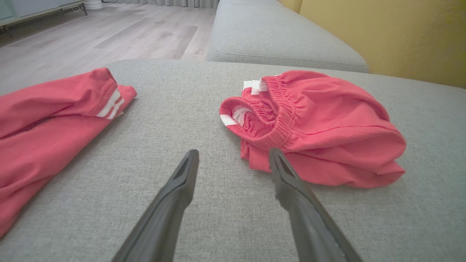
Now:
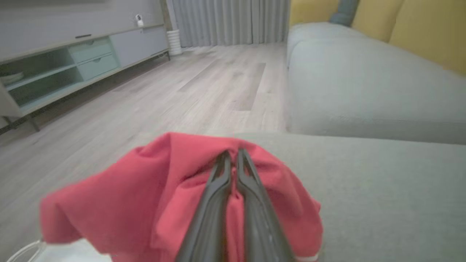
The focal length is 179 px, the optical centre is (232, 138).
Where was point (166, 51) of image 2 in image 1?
[81, 3]
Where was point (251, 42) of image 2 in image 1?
[186, 5]
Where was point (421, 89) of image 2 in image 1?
[293, 37]
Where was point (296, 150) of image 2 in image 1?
[169, 62]
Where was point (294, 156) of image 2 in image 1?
[166, 64]
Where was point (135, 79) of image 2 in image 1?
[40, 33]
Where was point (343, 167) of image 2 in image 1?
[198, 68]
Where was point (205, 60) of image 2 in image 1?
[131, 17]
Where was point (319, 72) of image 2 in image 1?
[225, 24]
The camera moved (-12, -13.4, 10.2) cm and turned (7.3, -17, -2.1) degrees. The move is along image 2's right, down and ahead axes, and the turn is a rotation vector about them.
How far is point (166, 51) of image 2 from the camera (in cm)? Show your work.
Same point in image 1: (81, 3)
Lens distortion: too large to triangulate
Depth by eye ≈ 260.9 cm
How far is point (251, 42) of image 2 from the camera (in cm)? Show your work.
Same point in image 1: (186, 5)
Lens distortion: small
With the camera's turn undone = (186, 5) rotated by (-7.3, 17, 2.1) degrees = (246, 40)
Parallax in x = 246 - 251 = -5 px, too small to triangulate
Depth by eye ≈ 327.0 cm
